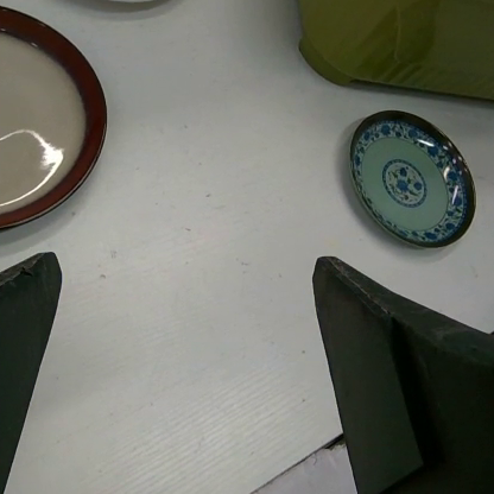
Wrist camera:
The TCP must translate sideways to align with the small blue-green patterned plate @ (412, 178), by 22.3 centimetres to the right.
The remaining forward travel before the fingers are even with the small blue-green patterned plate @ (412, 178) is 25.2 centimetres.
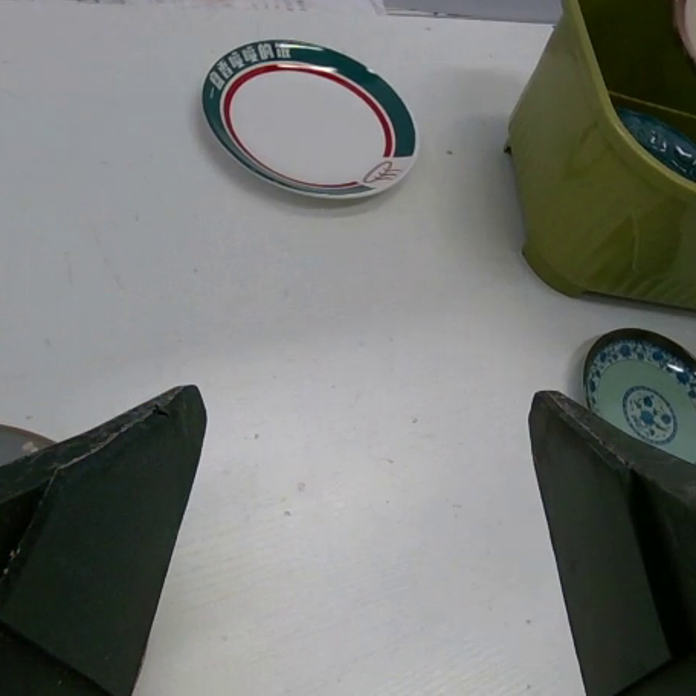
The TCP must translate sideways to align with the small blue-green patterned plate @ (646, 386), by 23.2 centimetres to the right.
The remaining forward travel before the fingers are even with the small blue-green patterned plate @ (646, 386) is 21.6 centimetres.
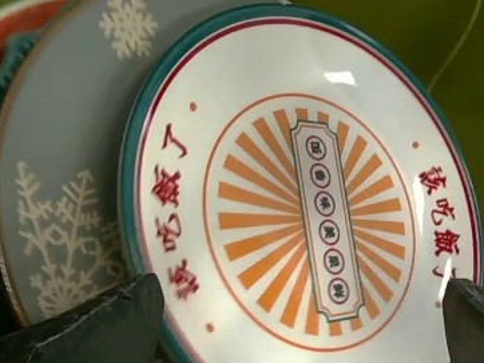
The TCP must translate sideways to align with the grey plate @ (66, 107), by 8.4 centimetres to the left.
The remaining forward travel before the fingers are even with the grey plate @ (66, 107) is 6.6 centimetres.
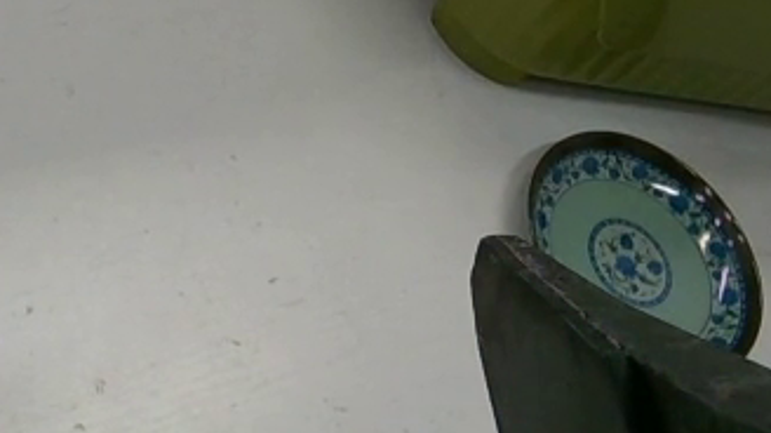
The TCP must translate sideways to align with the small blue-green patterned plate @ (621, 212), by 21.8 centimetres to the right.
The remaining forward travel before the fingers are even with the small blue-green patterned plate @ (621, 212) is 22.9 centimetres.
